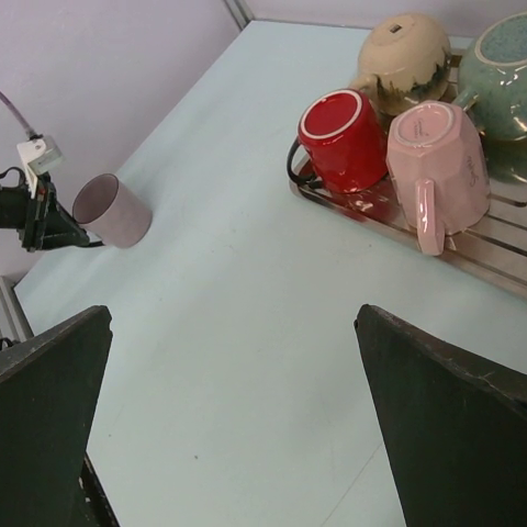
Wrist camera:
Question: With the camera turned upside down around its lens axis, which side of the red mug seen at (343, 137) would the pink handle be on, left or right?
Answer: left

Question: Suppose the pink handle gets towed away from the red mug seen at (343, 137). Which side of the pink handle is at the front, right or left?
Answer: right

